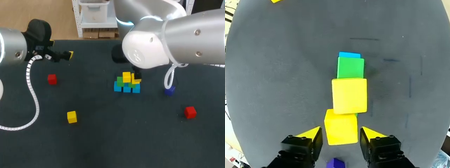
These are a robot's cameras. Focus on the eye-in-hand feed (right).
To fit around the yellow cube at (340, 126), the fingers should spread 3.0 centimeters.
The photo places the yellow cube at (340, 126) at a depth of 9.6 centimeters.
